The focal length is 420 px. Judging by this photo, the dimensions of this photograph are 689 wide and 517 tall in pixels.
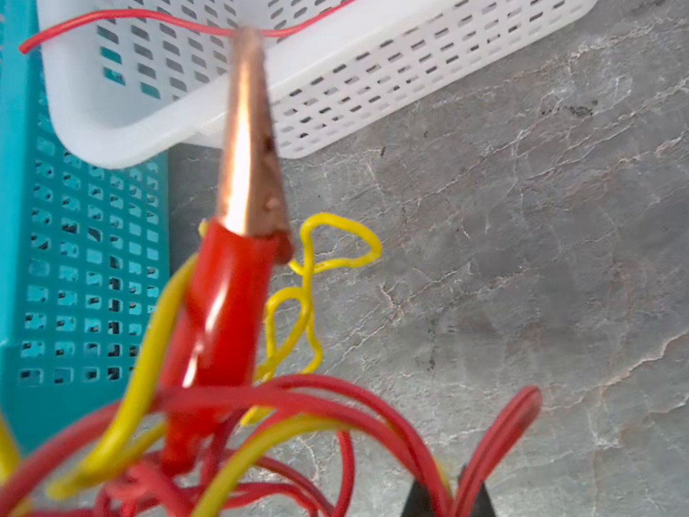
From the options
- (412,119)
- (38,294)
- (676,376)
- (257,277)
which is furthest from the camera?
(412,119)

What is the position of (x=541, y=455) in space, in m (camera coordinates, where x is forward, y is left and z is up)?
(0.177, -0.090, -0.084)

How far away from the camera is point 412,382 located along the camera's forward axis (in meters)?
0.212

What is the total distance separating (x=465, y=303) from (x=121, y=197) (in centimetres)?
19.1

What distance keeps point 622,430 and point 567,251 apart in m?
0.079

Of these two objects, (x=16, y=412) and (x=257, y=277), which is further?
(x=16, y=412)

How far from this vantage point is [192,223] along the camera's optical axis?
29.7cm

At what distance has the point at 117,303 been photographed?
0.806ft

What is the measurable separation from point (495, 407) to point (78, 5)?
0.803 ft

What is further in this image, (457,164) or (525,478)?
(457,164)

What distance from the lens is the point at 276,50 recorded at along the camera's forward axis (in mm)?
144

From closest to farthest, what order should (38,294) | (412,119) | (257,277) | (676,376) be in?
(257,277) → (676,376) → (38,294) → (412,119)

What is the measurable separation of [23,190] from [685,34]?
29.3cm

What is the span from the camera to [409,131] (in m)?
0.235

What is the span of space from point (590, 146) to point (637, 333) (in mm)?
87

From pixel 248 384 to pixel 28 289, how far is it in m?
0.165

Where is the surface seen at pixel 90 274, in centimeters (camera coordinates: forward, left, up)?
(23.3, 11.4, -0.7)

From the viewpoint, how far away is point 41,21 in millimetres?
205

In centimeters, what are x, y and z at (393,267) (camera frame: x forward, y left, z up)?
(22.7, -2.8, -0.4)

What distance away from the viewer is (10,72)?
209 millimetres

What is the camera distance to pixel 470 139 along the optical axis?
0.709ft

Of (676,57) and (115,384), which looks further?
(115,384)

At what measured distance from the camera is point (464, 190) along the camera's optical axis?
0.700ft
